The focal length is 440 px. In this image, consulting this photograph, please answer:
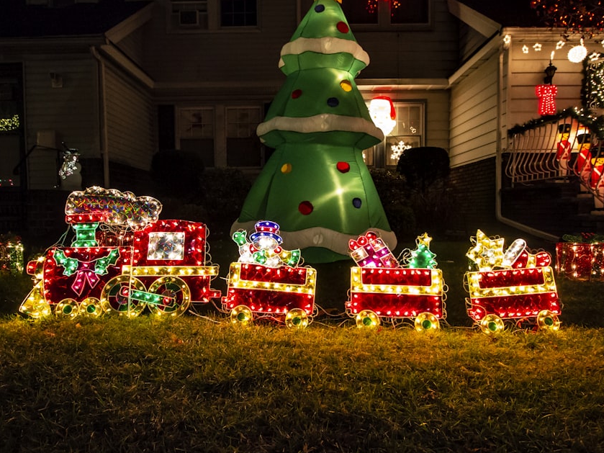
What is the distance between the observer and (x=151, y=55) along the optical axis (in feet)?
40.6

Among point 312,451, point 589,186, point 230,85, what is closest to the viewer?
point 312,451

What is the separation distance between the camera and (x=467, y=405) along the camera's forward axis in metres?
2.54

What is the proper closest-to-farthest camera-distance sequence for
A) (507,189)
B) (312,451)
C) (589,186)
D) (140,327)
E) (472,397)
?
(312,451) < (472,397) < (140,327) < (589,186) < (507,189)

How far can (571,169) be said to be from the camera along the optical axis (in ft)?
27.7

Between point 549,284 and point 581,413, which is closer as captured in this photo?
point 581,413

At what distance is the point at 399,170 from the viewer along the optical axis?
34.8 ft

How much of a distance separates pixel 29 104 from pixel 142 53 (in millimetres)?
3546

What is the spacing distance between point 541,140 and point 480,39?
10.3 feet

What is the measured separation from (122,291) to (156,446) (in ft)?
6.36

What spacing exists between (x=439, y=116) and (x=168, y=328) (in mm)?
11187

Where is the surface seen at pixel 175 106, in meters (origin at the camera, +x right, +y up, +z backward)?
(-3.66, 3.47, -12.64)

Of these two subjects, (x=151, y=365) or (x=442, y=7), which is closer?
(x=151, y=365)

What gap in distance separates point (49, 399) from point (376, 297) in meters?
2.47

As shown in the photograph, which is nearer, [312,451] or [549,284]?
[312,451]

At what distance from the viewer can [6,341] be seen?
3272 mm

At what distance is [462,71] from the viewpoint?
11.5m

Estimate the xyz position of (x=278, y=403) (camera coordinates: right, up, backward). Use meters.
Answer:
(-0.13, -1.02, -2.54)

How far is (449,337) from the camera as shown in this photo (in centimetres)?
360

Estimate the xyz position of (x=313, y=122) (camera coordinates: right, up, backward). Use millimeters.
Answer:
(142, 1300, -5538)

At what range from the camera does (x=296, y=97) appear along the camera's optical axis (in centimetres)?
579

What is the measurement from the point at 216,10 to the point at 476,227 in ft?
29.9

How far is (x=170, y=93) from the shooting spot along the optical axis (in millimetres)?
12552
